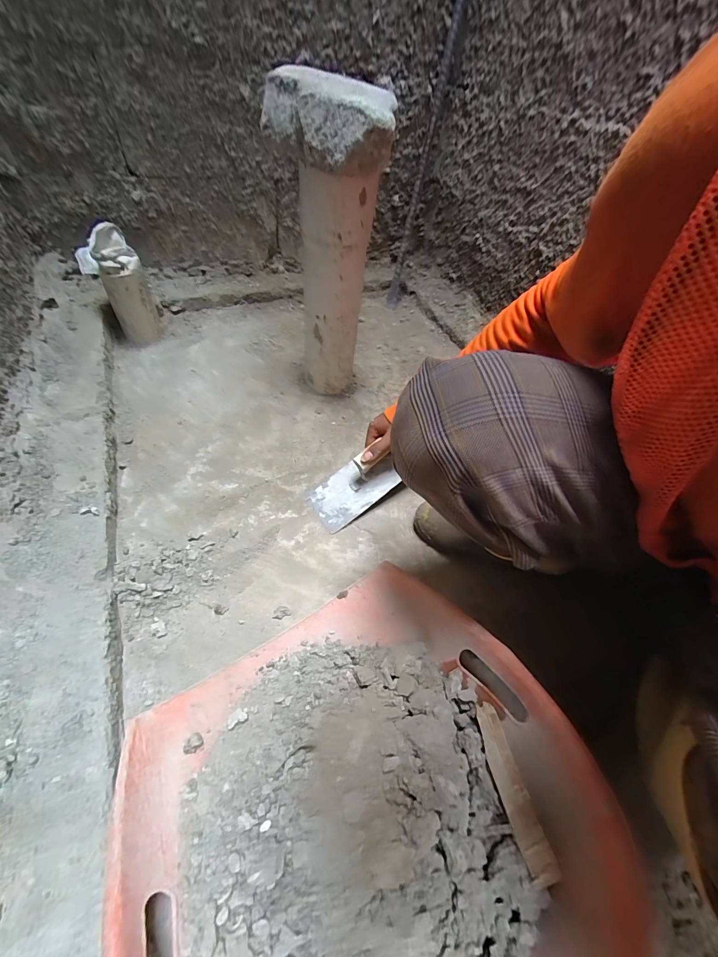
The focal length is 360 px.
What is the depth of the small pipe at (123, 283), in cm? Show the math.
Endpoints: (89, 235), (160, 339)
Physical span ~ 29.4 cm
Apparent span = sqrt((160 - 89)**2 + (339 - 235)**2) = 126 px
Distance = focal length * physical span / apparent span = 360 * 29.4 / 126 = 84.0 cm
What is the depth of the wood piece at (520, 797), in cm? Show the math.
Endpoints: (477, 704), (551, 887)
Physical span ~ 19.8 cm
Apparent span = sqrt((551 - 477)**2 + (887 - 704)**2) = 197 px
Distance = focal length * physical span / apparent span = 360 * 19.8 / 197 = 36.2 cm
